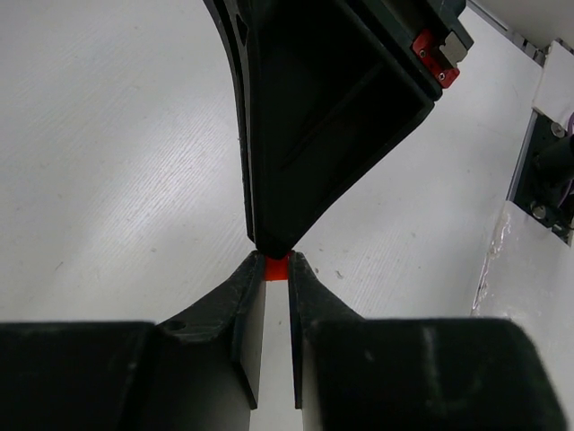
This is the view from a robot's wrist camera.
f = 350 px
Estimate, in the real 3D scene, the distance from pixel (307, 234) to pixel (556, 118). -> About 523 mm.
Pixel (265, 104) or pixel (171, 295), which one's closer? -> Pixel (265, 104).
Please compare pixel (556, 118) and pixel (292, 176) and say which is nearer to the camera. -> Pixel (292, 176).
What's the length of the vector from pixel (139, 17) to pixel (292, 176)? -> About 406 mm.
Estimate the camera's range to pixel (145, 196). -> About 360 mm.
